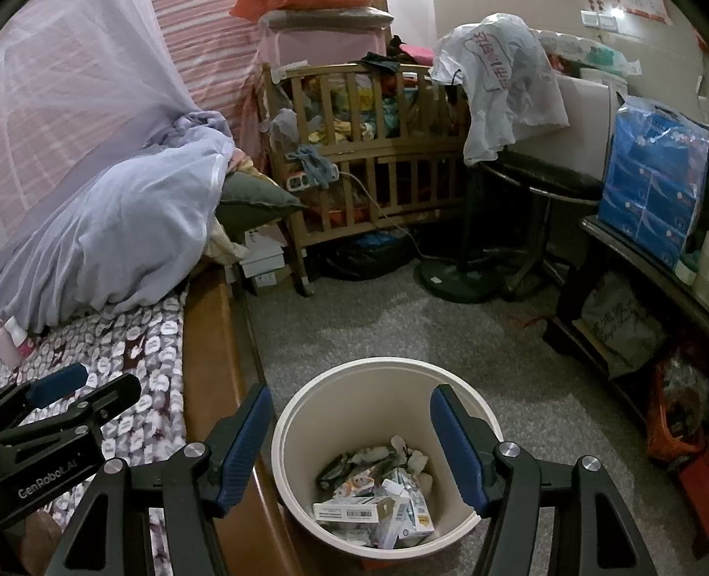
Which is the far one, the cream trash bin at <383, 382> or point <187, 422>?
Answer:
the cream trash bin at <383, 382>
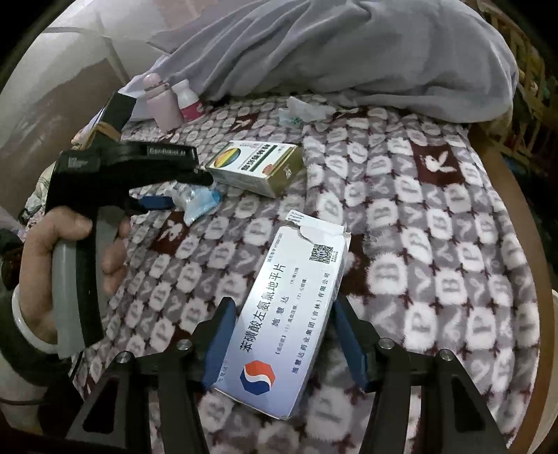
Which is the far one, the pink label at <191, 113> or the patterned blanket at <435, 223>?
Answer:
the pink label
